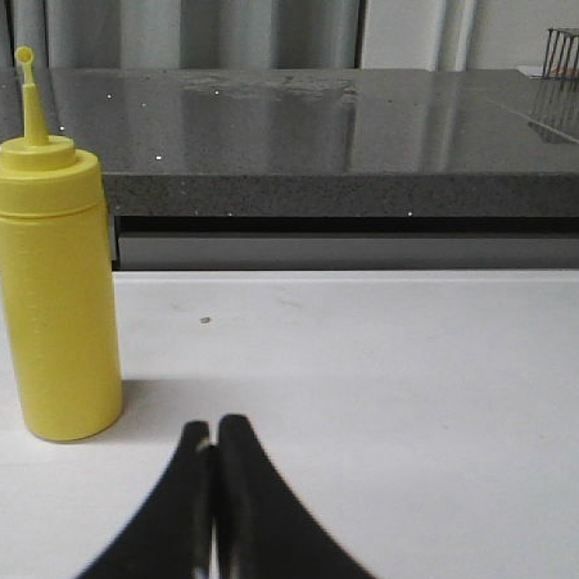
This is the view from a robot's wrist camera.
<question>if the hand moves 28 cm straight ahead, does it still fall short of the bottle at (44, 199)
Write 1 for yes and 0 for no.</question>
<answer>0</answer>
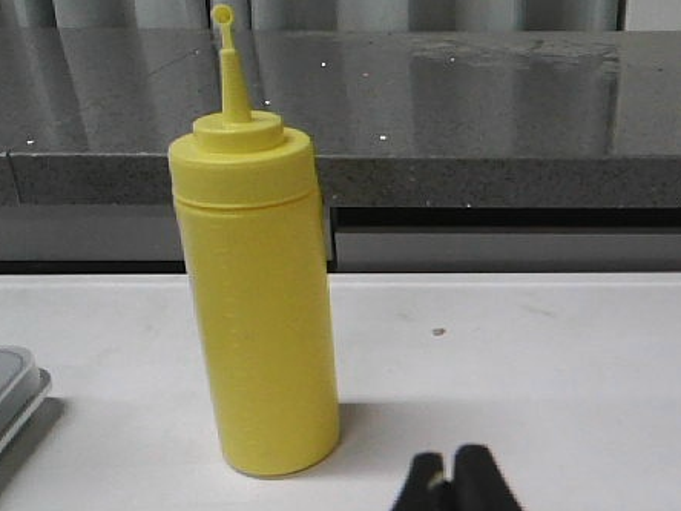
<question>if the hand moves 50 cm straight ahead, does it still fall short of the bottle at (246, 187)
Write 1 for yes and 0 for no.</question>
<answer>0</answer>
